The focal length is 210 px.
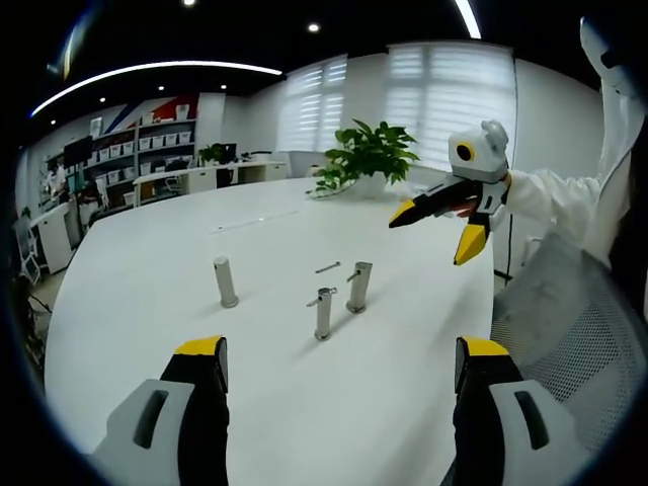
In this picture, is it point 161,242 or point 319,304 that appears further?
point 161,242

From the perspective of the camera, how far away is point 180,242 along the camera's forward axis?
1.280 ft

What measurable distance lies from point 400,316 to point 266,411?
0.199 m

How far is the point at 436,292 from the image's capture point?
32.0cm

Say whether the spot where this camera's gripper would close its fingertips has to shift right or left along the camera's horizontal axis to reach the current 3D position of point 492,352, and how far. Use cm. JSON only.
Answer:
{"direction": "right", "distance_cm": 7.2}

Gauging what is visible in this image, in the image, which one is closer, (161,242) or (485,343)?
(485,343)

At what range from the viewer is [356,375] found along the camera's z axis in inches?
7.17

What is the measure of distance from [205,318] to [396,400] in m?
0.233

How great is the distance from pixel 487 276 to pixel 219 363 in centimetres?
48.2

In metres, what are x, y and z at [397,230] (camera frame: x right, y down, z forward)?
(0.164, -0.046, 0.577)

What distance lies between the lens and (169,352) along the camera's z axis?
6.20 inches

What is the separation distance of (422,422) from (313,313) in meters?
0.181

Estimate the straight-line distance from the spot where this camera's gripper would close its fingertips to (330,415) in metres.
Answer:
0.087

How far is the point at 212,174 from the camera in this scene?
2.358 metres

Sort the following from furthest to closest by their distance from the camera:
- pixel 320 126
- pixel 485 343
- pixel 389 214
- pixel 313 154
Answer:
pixel 320 126, pixel 313 154, pixel 389 214, pixel 485 343

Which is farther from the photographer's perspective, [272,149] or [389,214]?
[272,149]

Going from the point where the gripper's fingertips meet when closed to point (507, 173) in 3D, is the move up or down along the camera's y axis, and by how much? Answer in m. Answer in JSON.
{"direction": "up", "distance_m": 0.157}

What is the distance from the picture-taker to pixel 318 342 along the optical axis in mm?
217

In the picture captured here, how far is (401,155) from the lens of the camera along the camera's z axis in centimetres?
79.3

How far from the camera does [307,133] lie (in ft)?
10.763

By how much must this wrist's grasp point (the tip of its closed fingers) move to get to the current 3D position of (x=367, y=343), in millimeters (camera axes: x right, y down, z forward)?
(29, 49, 105)

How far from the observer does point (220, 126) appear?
402.4cm

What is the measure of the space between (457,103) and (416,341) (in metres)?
2.600

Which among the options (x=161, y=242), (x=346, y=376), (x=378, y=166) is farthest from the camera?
(x=378, y=166)

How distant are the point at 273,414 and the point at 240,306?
0.154 m

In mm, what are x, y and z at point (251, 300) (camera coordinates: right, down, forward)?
(-116, 71, 265)

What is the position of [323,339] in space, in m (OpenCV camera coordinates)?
(-0.016, 0.102, 0.222)
